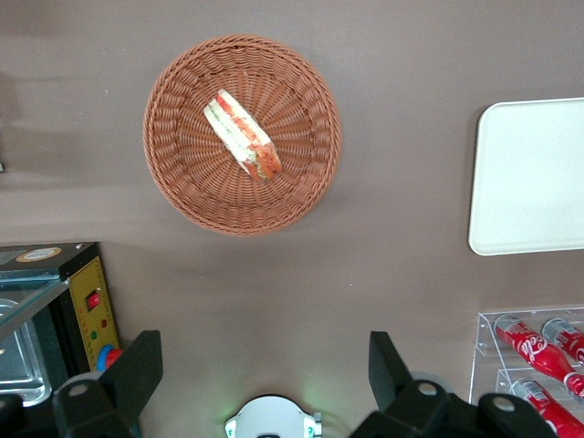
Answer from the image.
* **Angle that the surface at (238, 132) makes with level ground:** 50°
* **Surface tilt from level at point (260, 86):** 2°
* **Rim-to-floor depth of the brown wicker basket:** 4.8 cm
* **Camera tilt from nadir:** 16°
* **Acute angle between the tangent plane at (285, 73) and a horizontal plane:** 56°
